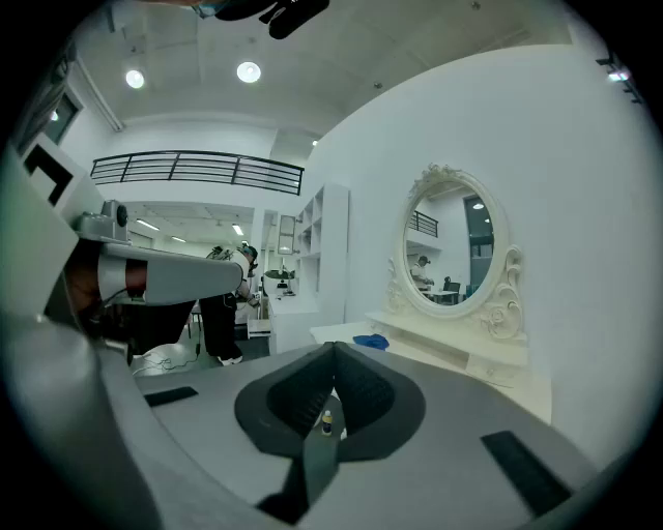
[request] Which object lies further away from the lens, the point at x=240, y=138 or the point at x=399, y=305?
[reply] The more distant is the point at x=240, y=138.
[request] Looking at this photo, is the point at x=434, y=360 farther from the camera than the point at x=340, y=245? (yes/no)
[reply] No.
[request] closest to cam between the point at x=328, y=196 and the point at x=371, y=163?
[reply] That's the point at x=371, y=163.
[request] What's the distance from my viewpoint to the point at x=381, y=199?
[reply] 100.4 cm, roughly.
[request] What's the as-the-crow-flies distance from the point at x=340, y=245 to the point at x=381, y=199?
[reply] Estimated: 52.2 cm.
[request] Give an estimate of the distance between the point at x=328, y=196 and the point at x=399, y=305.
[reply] That's roughly 106.0 cm.
